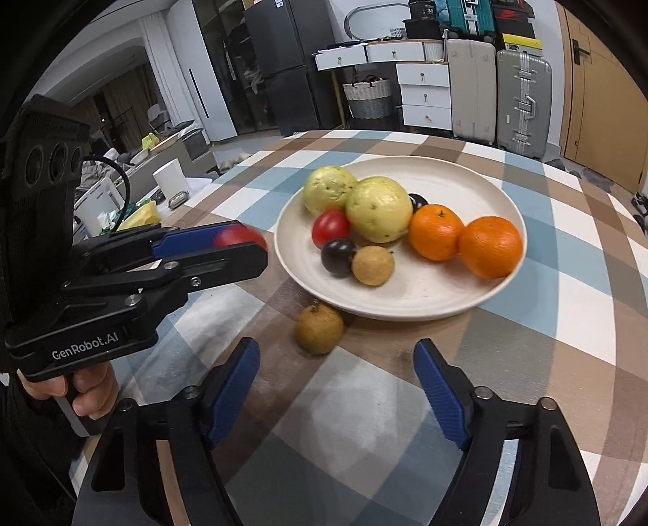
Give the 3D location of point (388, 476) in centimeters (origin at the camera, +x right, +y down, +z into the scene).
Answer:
(2.7, 10.0, 9.5)

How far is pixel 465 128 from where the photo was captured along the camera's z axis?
4.466 feet

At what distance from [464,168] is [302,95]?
7.044 feet

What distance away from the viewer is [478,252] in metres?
0.133

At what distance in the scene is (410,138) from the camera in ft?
1.195

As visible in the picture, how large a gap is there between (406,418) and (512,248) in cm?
11.6

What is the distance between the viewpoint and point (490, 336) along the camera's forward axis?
13.3cm

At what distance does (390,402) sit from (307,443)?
2.03 inches

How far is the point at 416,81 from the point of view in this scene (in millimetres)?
1246

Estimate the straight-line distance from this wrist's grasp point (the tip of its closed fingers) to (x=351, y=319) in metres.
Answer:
0.037

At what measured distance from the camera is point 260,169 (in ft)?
1.282

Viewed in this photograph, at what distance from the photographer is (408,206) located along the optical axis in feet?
0.558

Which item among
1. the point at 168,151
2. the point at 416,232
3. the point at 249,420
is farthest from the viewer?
the point at 168,151

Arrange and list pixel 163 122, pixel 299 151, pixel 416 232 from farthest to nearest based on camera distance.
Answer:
pixel 163 122
pixel 299 151
pixel 416 232

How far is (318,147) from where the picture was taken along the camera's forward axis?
403mm

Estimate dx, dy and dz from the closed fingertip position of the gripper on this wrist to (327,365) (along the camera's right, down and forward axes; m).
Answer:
(-0.007, 0.016, 0.016)

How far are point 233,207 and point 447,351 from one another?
1.016ft

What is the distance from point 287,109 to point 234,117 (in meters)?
1.128

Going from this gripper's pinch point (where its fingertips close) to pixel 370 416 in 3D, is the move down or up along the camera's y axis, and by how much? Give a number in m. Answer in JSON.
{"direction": "down", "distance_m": 0.038}

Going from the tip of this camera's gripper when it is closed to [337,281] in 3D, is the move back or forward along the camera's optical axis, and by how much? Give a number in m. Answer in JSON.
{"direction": "forward", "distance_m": 0.053}

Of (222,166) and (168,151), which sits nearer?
(168,151)

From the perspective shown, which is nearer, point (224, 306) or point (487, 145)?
point (224, 306)

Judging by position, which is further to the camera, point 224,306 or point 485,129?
point 485,129

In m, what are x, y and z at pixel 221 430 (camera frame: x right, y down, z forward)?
(-0.038, 0.050, 0.065)

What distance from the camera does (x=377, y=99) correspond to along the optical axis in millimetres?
1546

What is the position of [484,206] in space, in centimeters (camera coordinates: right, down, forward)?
(14.0, -7.0, 19.8)

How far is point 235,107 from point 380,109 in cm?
193.0
